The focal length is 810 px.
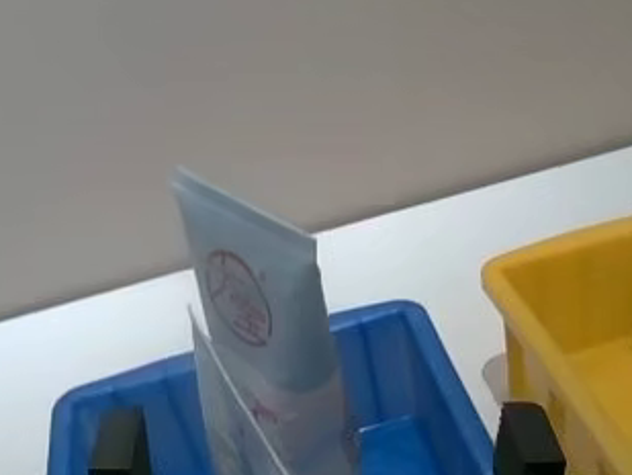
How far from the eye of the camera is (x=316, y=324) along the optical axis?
267 mm

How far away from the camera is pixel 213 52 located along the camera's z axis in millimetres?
496

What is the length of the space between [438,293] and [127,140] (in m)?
0.215

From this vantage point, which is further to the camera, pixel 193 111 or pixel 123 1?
pixel 193 111

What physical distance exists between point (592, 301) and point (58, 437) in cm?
27.1

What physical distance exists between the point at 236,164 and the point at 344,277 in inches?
4.04

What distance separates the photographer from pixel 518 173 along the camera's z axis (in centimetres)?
61.1

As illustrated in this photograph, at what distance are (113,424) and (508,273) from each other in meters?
0.265

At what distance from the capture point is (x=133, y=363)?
0.488 metres

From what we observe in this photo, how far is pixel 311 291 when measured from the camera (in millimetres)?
258

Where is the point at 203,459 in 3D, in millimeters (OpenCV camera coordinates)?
(-56, 111, 393)

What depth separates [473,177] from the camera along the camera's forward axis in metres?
0.601

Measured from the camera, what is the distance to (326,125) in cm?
54.3

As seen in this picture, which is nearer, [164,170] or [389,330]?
[389,330]

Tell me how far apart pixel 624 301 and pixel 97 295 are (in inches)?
13.37

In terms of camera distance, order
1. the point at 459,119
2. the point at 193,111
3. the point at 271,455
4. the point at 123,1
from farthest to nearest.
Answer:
the point at 459,119
the point at 193,111
the point at 123,1
the point at 271,455

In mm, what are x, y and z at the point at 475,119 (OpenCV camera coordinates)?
(110, -80, 576)

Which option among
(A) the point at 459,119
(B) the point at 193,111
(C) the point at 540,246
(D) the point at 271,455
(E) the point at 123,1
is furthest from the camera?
(A) the point at 459,119

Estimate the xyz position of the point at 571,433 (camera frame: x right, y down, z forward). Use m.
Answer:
(0.109, 0.083, 0.338)

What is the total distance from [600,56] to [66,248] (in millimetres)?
387

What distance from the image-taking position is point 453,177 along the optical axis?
0.595 metres

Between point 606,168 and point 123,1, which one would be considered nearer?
point 123,1

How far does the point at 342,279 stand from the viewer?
53.5 centimetres
